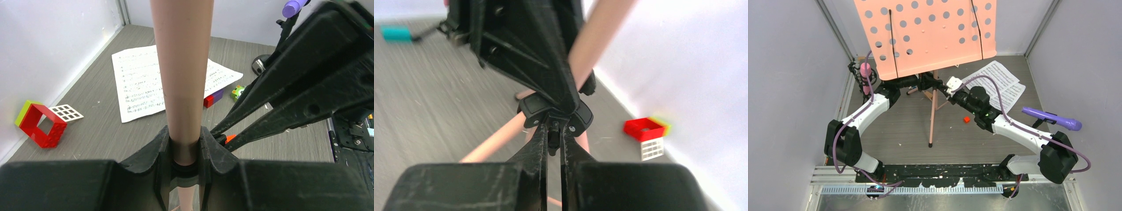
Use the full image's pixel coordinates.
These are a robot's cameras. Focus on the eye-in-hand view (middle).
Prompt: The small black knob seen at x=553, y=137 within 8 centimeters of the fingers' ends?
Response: yes

